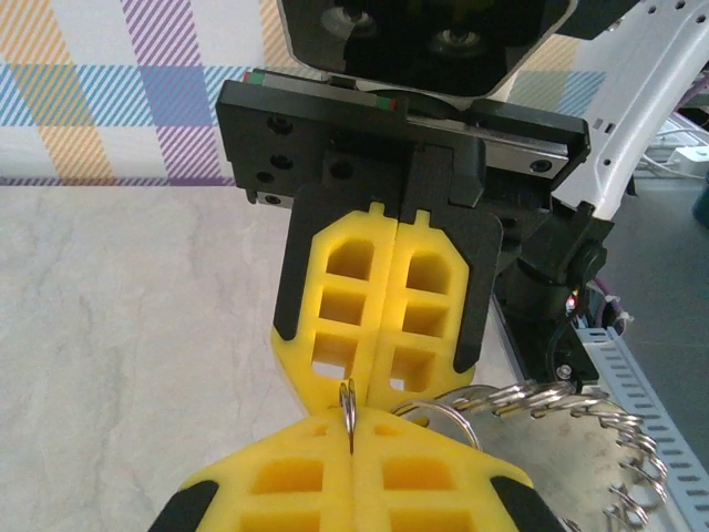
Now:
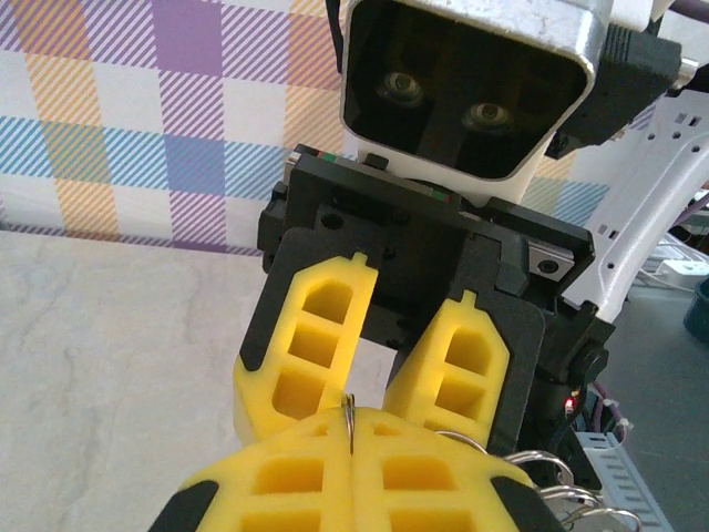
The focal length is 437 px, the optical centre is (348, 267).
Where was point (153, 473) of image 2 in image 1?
[177, 400]
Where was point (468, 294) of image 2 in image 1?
[421, 213]
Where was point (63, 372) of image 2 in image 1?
[82, 317]
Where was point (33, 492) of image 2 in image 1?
[74, 424]
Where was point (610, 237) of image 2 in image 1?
[607, 131]
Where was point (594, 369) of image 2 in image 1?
[592, 268]
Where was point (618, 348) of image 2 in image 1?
[623, 244]
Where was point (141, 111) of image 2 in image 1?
[110, 42]
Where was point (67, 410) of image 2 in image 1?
[90, 351]
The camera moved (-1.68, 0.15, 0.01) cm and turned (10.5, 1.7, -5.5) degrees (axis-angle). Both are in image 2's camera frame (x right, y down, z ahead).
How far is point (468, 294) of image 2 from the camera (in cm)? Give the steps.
Same point in image 1: (421, 213)
Lens distortion: small
With the camera's turn undone = (421, 213) rotated by (-10.5, -1.7, 5.5) degrees = (408, 300)
Shift in x = 408 − 468 = -60 px
Pixels from centre = 408 − 348 = 60 px
Depth = (focal length × move right − pixels from centre × move ahead) ÷ shift = (437 × (-1.68) − 60 × 0.01) ÷ (-60) = (-734.16 − 0.6) ÷ (-60) = -734.76 ÷ (-60) = 12.2 cm
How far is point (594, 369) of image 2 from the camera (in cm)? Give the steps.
Same point in image 1: (592, 268)
Lens distortion: small
With the camera's turn undone = (592, 268) rotated by (-10.5, -1.7, 5.5) degrees = (575, 371)
Shift in x = 575 − 594 = -19 px
Pixels from centre = 575 − 348 = 227 px
Depth = (focal length × move right − pixels from centre × move ahead) ÷ shift = (437 × (-1.68) − 227 × 0.01) ÷ (-19) = (-734.16 − 2.27) ÷ (-19) = -736.43 ÷ (-19) = 38.8 cm
